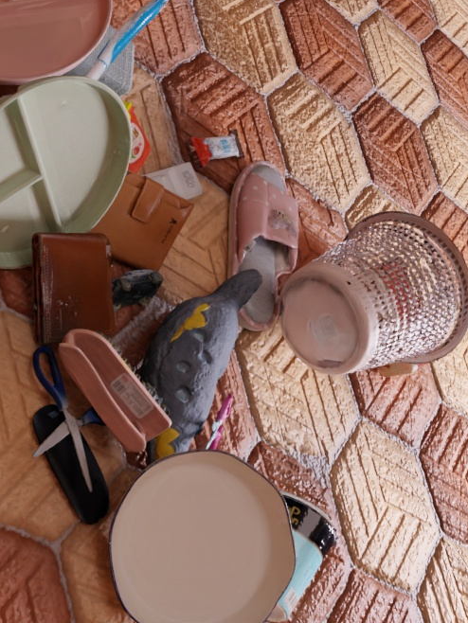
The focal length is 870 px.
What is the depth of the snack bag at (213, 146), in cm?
124.3
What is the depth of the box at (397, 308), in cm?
133.0
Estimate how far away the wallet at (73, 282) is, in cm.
97.2
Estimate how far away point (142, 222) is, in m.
1.034
